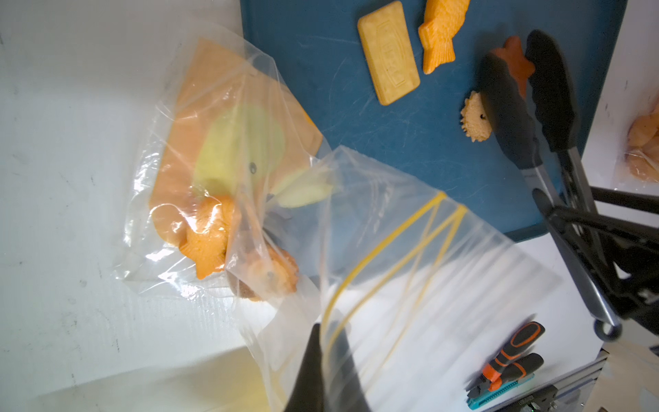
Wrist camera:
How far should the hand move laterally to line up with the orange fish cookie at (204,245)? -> It comes to 3.2 inches to the left.
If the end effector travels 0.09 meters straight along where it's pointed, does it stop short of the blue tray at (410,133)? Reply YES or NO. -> YES.
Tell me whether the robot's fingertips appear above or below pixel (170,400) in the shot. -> In the shot, the robot's fingertips are above pixel (170,400).
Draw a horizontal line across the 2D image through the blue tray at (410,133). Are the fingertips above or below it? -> The fingertips appear below the blue tray at (410,133) in the 2D image.
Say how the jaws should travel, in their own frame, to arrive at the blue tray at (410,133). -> In the gripper's frame, the offset from the fingertips to the blue tray at (410,133) is 2.8 inches to the right, 2.0 inches up and 5.6 inches forward.
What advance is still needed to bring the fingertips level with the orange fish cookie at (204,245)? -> About 2.4 inches along the axis.
